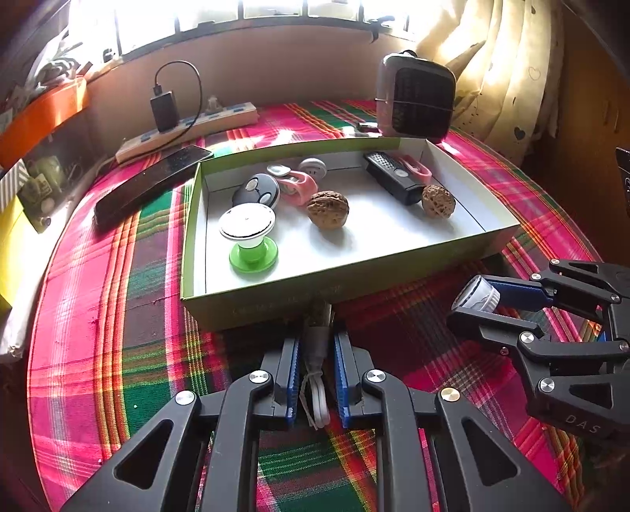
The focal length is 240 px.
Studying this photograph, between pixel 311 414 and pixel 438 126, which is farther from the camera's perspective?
pixel 438 126

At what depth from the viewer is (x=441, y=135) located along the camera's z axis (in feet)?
0.929

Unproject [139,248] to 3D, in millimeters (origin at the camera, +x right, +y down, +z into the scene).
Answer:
(-151, -17, 169)

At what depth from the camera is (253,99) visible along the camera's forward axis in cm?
43.4

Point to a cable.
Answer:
(315,370)

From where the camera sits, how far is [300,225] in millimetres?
181

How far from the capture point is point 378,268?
12.2 cm

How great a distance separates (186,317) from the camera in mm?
134

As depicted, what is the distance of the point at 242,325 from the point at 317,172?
5.62 inches

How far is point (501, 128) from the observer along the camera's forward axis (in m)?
0.535

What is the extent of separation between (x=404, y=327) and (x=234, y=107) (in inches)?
16.97

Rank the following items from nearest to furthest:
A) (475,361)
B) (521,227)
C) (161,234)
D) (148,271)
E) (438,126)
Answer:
1. (475,361)
2. (148,271)
3. (161,234)
4. (521,227)
5. (438,126)

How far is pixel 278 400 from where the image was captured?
7.2cm

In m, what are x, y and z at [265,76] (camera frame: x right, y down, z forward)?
(-0.107, -0.417, 0.401)

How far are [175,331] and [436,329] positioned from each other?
0.159m

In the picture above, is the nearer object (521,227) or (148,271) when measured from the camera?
(148,271)

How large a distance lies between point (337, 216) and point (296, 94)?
18.35 inches

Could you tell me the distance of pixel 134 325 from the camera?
0.127m
